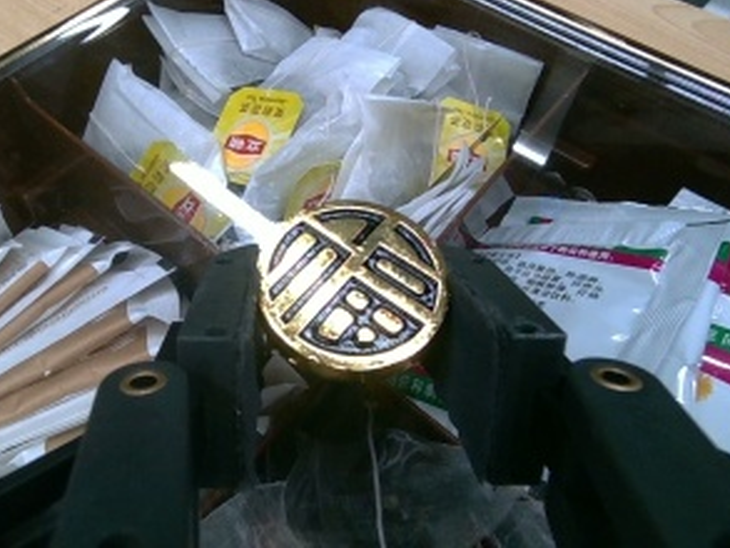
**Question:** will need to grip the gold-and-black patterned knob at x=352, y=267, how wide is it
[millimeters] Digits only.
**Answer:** 30

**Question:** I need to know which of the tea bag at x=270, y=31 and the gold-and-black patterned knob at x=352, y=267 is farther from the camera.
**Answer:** tea bag

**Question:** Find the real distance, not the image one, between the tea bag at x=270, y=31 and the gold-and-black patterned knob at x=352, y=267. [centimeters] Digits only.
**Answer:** 12.6

